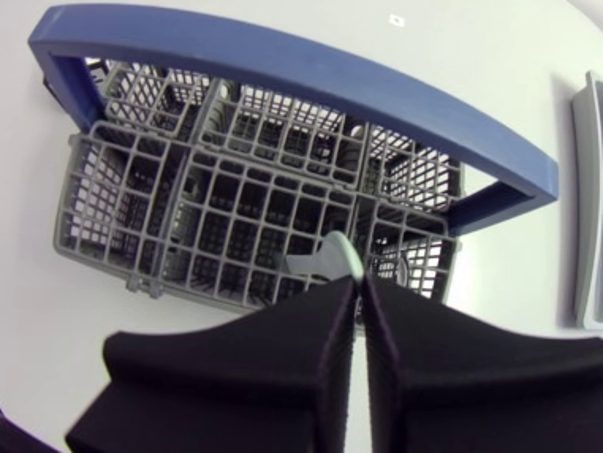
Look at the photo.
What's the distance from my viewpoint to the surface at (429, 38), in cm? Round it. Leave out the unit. 36
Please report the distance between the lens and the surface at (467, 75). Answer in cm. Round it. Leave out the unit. 36
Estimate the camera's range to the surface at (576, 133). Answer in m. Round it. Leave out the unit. 0.38
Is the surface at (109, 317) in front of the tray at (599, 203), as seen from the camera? yep
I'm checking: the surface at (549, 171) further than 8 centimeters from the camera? yep
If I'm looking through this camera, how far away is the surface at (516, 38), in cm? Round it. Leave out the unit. 40
